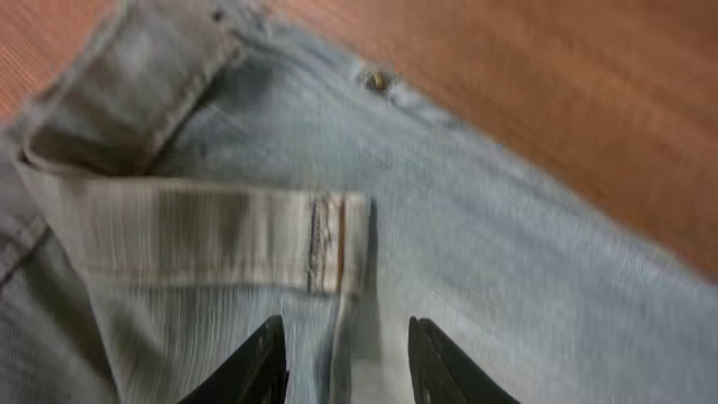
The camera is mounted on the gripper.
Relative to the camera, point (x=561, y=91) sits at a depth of one hundred fifty-five millimetres.
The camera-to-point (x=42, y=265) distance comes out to one hundred seventy-three millimetres.
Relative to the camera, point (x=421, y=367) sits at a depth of eighty-two millimetres.
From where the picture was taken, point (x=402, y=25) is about one hundred seventy-two millimetres away.
